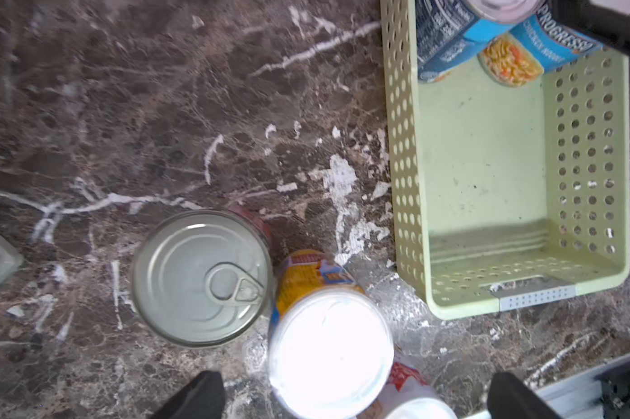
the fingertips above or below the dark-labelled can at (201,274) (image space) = Below
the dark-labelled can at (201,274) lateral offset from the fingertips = Left by 3.4 inches
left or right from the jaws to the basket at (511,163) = Right
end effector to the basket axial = 10.4 inches
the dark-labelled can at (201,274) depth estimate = 6.8 inches
